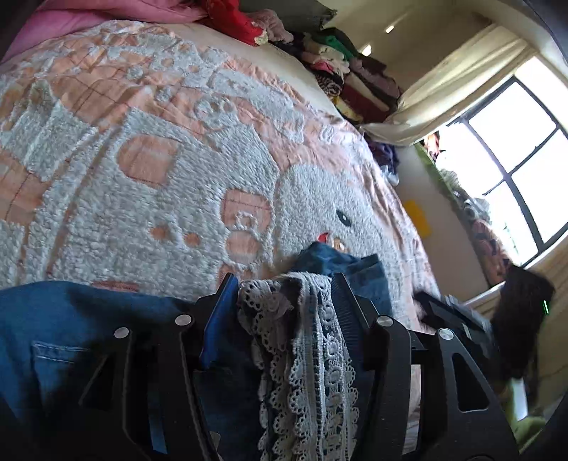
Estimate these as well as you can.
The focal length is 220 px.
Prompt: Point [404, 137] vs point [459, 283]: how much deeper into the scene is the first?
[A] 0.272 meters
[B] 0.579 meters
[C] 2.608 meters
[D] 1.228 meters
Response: A

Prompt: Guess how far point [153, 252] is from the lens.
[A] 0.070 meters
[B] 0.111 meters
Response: B

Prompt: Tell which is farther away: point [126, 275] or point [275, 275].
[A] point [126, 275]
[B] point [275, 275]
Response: B

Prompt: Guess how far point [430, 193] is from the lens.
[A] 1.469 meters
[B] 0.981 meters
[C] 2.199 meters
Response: A

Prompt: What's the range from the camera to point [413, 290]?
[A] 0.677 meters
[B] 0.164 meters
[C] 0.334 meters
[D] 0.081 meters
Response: C

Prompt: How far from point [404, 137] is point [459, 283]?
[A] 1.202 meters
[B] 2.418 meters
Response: A

